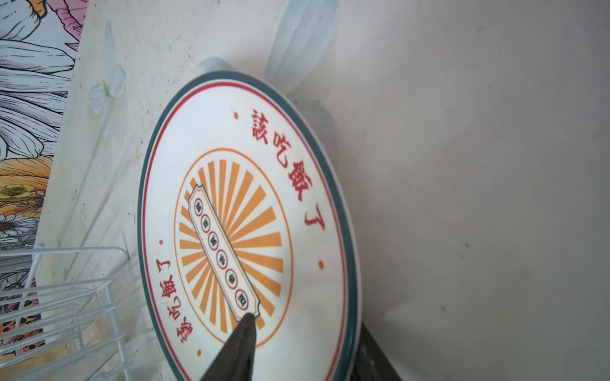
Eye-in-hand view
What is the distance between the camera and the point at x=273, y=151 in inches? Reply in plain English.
Estimated at 4.0 inches.
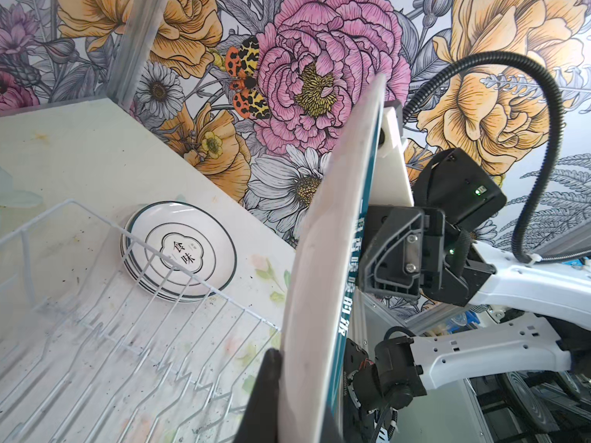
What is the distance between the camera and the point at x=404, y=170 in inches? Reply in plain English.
Estimated at 8.0 inches.
